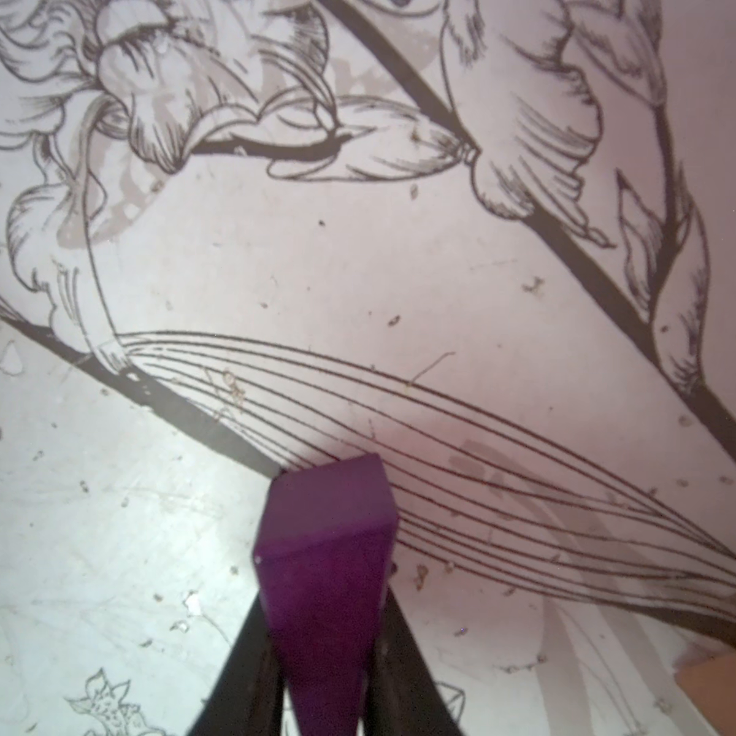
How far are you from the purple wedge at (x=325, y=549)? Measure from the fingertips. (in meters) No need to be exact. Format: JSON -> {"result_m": 0.03}
